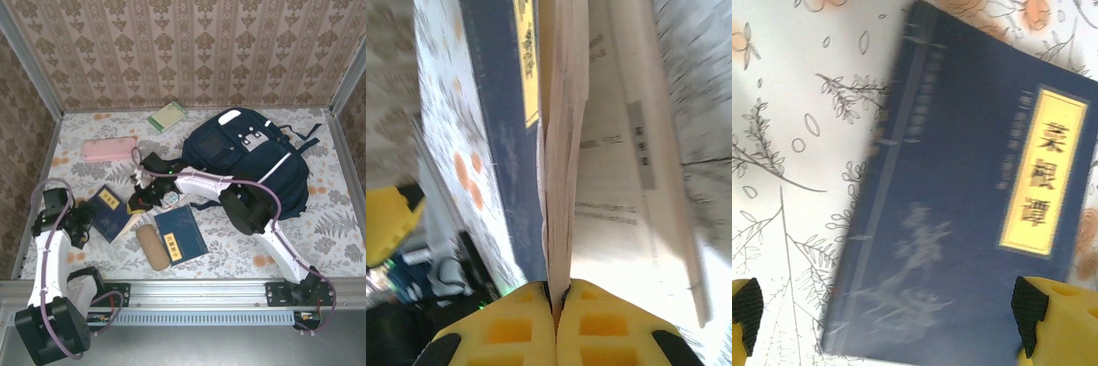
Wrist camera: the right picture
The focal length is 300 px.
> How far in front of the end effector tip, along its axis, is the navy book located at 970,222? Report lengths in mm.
approximately 69 mm
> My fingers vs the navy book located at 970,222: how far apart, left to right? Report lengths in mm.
right by 47 mm
